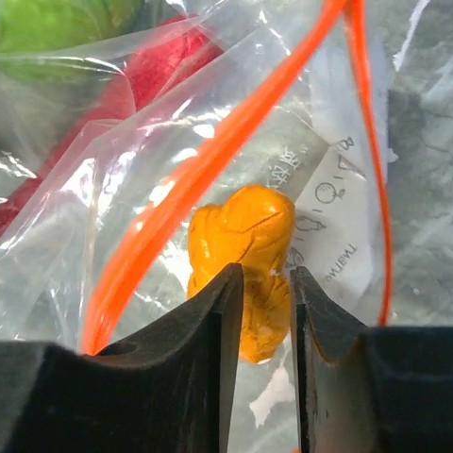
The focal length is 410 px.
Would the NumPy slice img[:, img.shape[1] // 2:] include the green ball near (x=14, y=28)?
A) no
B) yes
A)
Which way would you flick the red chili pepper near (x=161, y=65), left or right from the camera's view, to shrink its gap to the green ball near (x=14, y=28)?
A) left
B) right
A)
